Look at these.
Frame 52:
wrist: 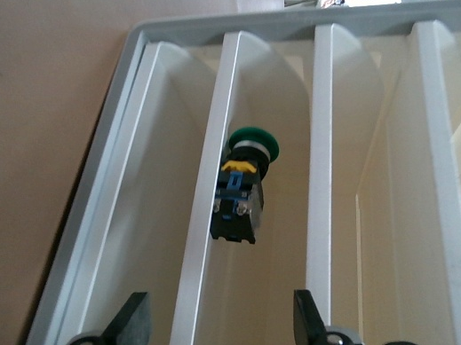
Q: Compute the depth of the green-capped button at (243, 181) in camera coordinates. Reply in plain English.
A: 0.217 m.
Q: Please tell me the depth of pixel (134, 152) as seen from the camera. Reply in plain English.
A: Roughly 0.245 m.
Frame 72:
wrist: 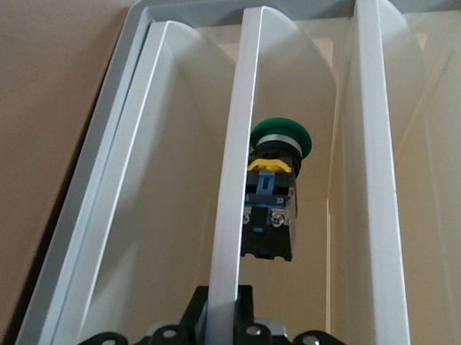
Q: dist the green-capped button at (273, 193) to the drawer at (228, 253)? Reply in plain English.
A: Just about 0.041 m.
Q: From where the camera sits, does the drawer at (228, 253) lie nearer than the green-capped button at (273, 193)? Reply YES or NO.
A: YES
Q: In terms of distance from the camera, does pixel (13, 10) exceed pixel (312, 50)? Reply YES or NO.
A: NO
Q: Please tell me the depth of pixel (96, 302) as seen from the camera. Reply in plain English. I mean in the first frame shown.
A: Maybe 0.208 m.
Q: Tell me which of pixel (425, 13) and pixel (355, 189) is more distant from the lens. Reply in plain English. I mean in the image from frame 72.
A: I'd go with pixel (425, 13).
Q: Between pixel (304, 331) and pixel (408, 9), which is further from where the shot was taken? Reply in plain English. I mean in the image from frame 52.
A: Pixel (408, 9) is more distant.
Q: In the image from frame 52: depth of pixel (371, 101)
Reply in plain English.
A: About 0.304 m.
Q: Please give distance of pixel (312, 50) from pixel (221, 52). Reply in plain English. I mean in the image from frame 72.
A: Close to 0.066 m.
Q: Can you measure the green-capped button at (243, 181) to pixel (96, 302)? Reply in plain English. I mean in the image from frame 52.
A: About 0.115 m, straight-line.
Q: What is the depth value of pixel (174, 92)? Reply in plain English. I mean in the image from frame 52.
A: About 0.314 m.
